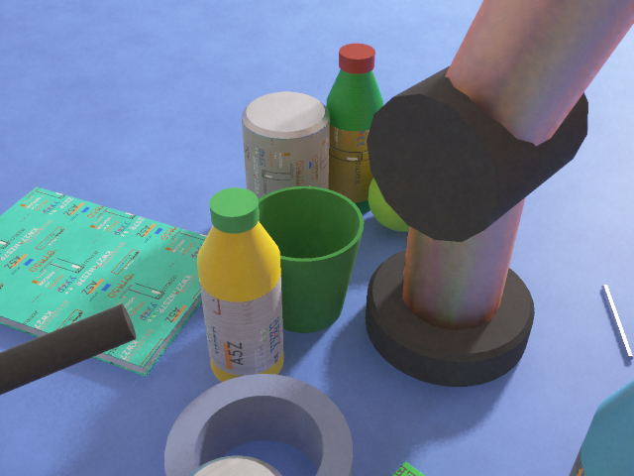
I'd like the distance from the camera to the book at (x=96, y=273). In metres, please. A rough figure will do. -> 0.59 m
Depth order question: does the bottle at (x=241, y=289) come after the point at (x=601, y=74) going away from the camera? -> no
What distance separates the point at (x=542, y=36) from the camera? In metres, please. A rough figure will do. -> 0.35 m
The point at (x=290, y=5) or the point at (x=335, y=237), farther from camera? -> the point at (x=290, y=5)
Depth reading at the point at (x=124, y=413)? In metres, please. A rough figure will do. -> 0.50 m
